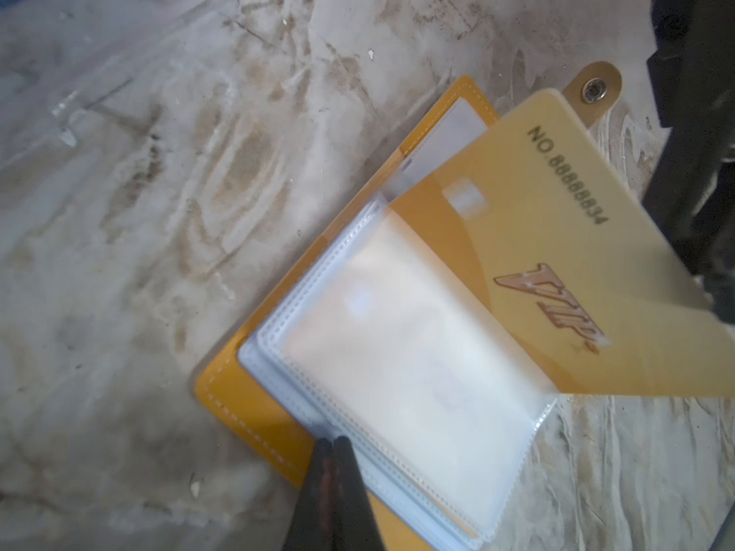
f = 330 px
Is the beige credit card @ [526, 214] small enough across to fit a 2 cm opening? Answer yes or no. No
